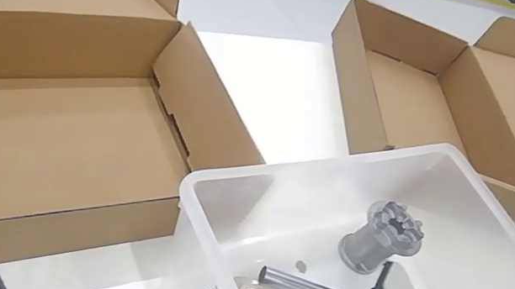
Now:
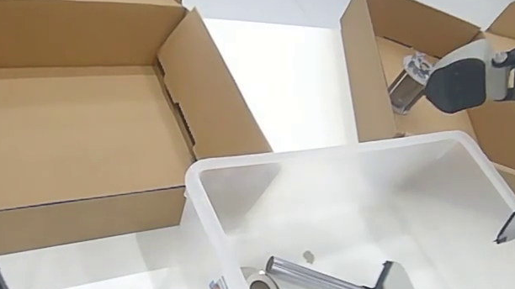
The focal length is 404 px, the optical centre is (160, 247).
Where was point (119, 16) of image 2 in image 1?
[114, 29]
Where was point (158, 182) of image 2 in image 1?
[152, 193]
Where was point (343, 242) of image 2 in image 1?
[334, 253]
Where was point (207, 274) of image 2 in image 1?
[201, 283]
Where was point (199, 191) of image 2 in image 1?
[193, 201]
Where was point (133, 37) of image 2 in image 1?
[128, 49]
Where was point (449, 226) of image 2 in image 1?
[438, 236]
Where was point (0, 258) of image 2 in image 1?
out of view
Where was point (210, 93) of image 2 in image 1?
[204, 105]
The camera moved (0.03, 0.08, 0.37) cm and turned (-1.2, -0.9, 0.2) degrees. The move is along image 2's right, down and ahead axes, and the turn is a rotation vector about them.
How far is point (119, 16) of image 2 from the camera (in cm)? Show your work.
In image 1: (114, 29)
Lens distortion: too large to triangulate
Depth ~ 37.8 cm
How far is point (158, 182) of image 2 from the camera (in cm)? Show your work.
In image 1: (152, 193)
Lens distortion: small
Without the rotation = (152, 193) rotated by (1.2, 0.9, -0.2) degrees = (158, 184)
Parallax in y = 184 - 182 = 2 px, too small to triangulate
Depth ~ 36.9 cm
